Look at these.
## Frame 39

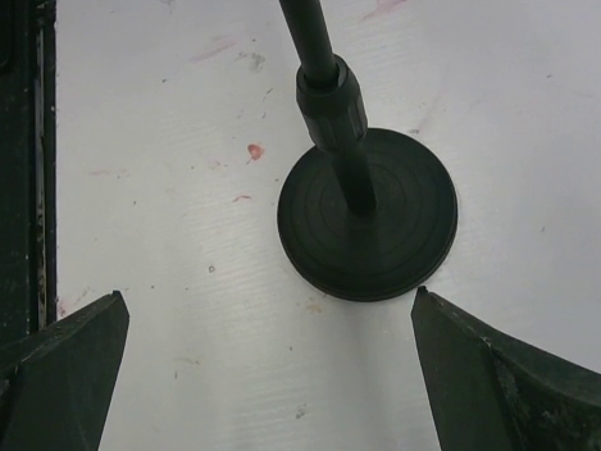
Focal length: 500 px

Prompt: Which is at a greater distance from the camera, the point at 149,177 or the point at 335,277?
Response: the point at 149,177

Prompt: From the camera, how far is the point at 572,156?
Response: 302 millimeters

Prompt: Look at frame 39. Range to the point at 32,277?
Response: 359 millimeters

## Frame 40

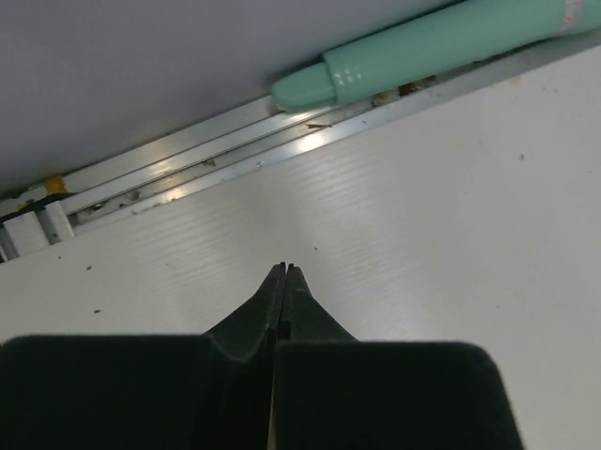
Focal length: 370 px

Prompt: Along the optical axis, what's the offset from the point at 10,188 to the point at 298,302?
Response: -125 millimeters

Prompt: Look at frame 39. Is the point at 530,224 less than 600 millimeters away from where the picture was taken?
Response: yep

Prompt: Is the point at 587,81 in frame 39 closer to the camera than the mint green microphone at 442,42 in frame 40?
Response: nope

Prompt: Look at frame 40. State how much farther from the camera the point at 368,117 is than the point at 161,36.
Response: 107 millimeters

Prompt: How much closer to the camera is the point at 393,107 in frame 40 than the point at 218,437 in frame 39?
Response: 56 millimeters

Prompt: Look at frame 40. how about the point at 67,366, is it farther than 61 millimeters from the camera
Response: nope

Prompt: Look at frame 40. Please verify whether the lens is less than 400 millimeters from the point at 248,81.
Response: yep

